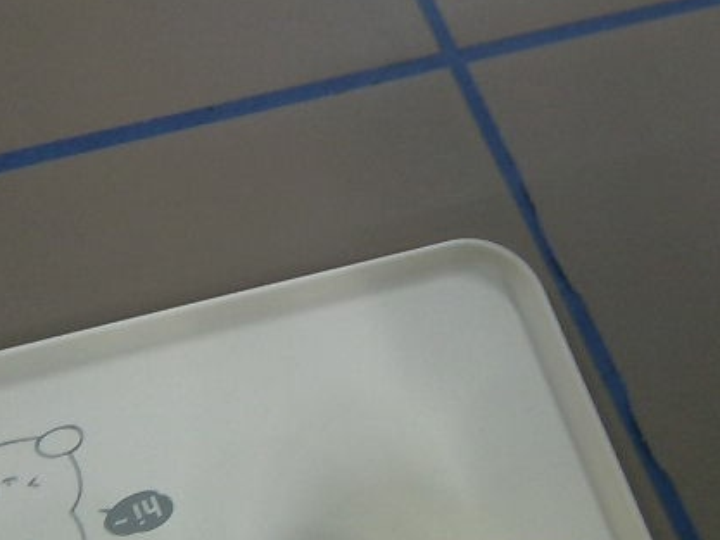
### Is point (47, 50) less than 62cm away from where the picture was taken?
Yes

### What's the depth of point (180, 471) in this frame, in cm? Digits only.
32.9

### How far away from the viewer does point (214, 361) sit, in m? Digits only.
0.349

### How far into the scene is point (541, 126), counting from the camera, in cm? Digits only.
43.2

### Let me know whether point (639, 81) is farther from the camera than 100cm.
No

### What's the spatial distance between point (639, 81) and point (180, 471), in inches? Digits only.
12.6

